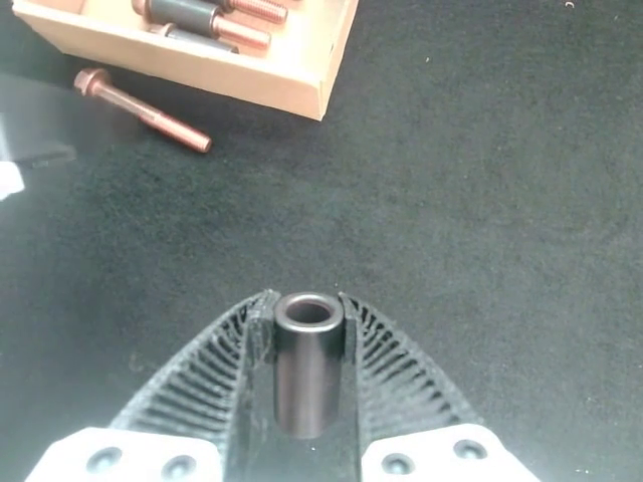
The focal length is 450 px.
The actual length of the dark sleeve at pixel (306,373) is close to 1.7 in.
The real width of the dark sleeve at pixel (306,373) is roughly 0.7 in.
